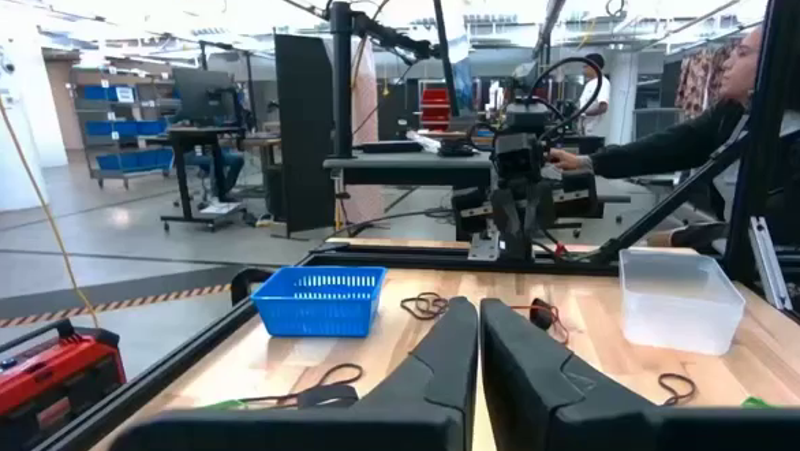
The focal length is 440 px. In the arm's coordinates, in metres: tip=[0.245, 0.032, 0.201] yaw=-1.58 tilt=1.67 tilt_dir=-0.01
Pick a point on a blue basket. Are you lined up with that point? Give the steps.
Blue basket: pixel (317, 301)
Going straight down, the gripper lands: below the image
Error right in the image ≈ -0.157 m
Error up in the image ≈ 0.389 m
Image right, in the arm's axes = (cos(yaw), sin(yaw)) = (cos(-1.58), sin(-1.58)) = (-0.009, -1.000)
Image up, in the arm's axes = (-sin(yaw), cos(yaw)) = (1.000, -0.009)
Move = error right · image right + error up · image up = -0.157 · (-0.009, -1.000) + 0.389 · (1.000, -0.009) = (0.390, 0.153) m
Goal = tip + move = (0.245, 0.032) + (0.390, 0.153) = (0.635, 0.185) m
Length of the move = √(0.390² + 0.153²) = 0.419 m
Lined up (within 0.02 m)? 0.419 ≥ 0.02, so no
